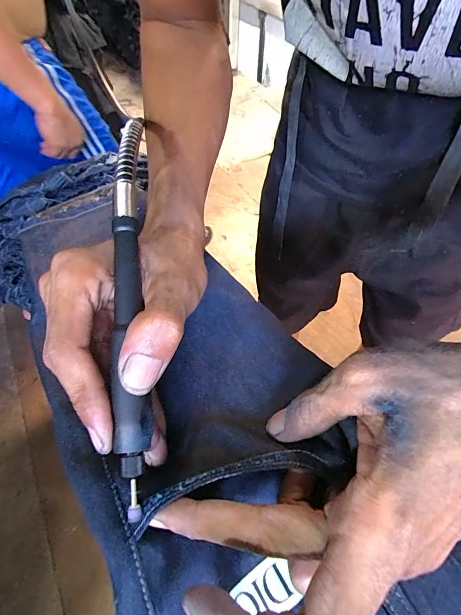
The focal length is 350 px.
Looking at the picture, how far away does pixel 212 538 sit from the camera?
5.81 inches

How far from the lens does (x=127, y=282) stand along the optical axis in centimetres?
18.3

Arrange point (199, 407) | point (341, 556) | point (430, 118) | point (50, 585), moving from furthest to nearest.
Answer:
1. point (50, 585)
2. point (430, 118)
3. point (199, 407)
4. point (341, 556)

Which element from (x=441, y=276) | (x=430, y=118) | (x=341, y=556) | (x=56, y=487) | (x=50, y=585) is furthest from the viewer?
(x=56, y=487)

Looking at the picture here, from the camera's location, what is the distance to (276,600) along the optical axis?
6.26 inches

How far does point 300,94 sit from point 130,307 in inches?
13.35

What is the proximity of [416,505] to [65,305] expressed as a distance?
0.163 m

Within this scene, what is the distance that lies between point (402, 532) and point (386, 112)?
374 millimetres

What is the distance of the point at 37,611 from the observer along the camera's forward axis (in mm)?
853

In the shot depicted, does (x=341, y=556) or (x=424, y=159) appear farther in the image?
(x=424, y=159)

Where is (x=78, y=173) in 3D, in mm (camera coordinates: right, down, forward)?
(-272, -239, 631)

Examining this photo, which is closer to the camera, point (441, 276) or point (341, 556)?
point (341, 556)

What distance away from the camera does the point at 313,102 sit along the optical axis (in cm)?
38.5

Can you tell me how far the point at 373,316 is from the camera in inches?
25.47

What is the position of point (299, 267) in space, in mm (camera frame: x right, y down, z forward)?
(113, -65, 576)

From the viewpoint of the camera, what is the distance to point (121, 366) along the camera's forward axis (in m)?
0.159

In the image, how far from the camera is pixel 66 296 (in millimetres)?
169

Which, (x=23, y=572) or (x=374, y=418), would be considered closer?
(x=374, y=418)

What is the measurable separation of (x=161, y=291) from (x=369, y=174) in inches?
13.46

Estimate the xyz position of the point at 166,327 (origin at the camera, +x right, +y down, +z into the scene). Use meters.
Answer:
(-0.029, 0.009, 0.157)

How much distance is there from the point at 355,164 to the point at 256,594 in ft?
1.354

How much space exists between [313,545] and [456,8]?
0.282 m

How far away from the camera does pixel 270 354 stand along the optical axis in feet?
0.748
